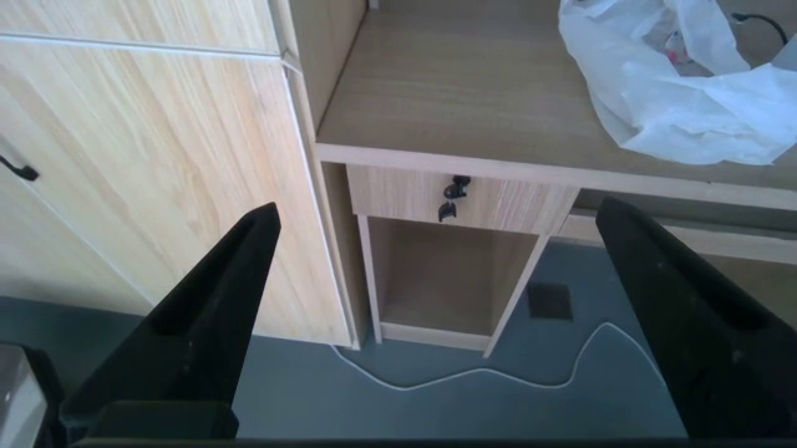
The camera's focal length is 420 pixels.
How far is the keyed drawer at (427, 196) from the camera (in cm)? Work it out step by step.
Real size ≈ 27.5 cm
Edges: (350, 189), (568, 211)
Size in the image = √((568 - 350)² + (211 - 189)²) = 219 px
Depth = focal length · real size / size in the image = 420 · 27.5 / 219 = 52.7 cm
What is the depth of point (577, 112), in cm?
49.8
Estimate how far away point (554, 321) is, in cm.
104.6
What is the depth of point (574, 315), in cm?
105.7
